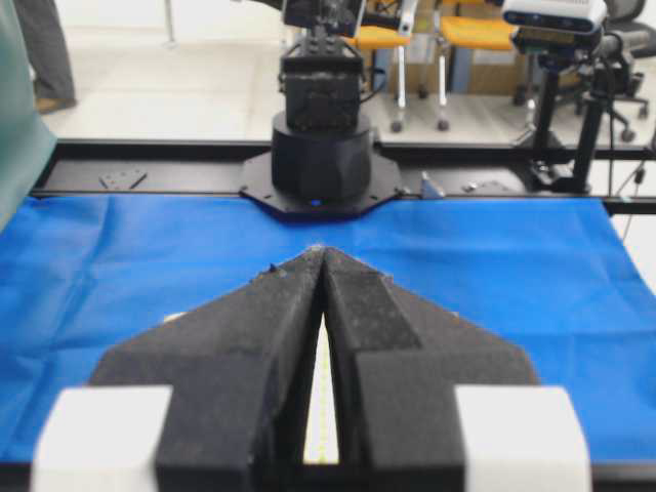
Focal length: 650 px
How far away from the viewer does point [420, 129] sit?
313.4 centimeters

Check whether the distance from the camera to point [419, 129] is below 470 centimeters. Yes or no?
yes

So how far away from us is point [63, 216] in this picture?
78.2 centimeters

